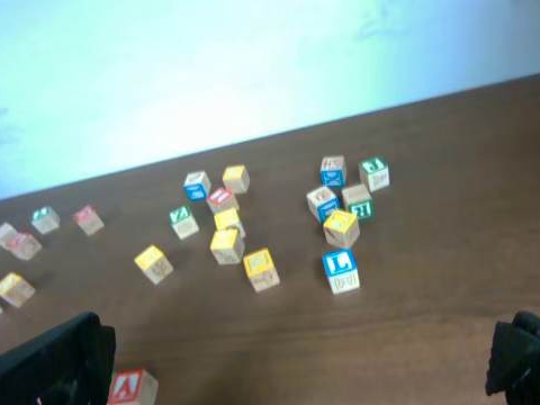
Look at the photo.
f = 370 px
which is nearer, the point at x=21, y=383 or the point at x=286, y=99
The point at x=21, y=383.
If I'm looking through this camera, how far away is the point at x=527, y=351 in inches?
3.1 inches.
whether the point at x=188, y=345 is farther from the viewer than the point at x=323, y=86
No.
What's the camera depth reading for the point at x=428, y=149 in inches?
21.2 inches.
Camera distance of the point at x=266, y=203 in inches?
21.5 inches.
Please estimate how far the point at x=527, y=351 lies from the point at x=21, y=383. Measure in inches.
4.1 inches.
